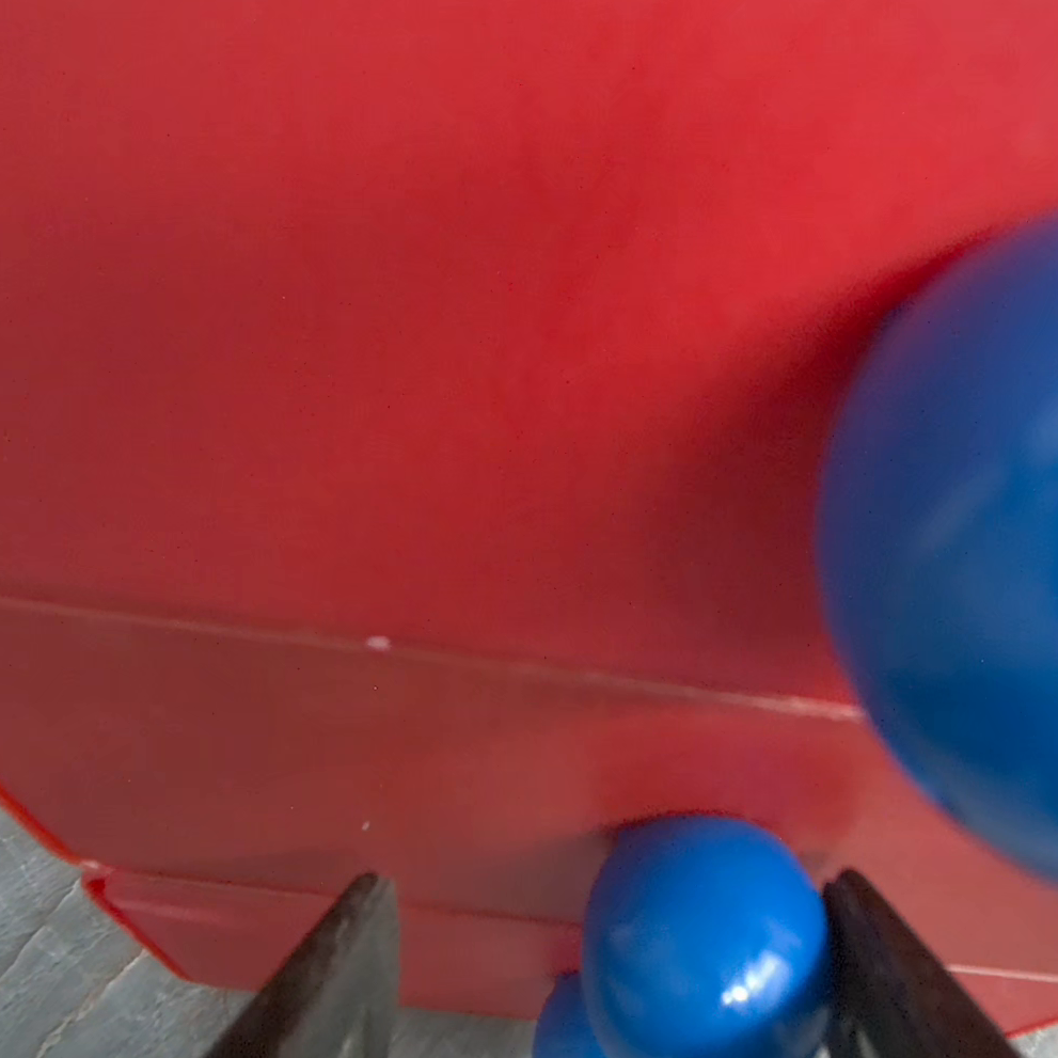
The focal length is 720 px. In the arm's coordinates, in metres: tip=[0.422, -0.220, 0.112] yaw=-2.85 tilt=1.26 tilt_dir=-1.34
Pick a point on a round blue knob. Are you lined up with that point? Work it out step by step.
Round blue knob: pixel (706, 935)
Where the gripper would land if it went straight down: (604, 900)
Error right in the image: about 0.008 m
Error up in the image: about -0.009 m
Image right, in the arm's axes = (cos(yaw), sin(yaw)) = (cos(-2.85), sin(-2.85)) = (-0.958, -0.287)
Image up, in the arm's axes = (-sin(yaw), cos(yaw)) = (0.287, -0.958)
Move = error right * image right + error up * image up = 0.008 * (-0.958, -0.287) + (-0.009) * (0.287, -0.958) = (-0.010, 0.006) m
Goal = tip + move = (0.422, -0.220) + (-0.010, 0.006) = (0.412, -0.214) m
Distance to move = sqrt((-0.010)^2 + 0.006^2) = 0.012 m
Lined up (within 0.02 m)? 0.012 < 0.02, so yes
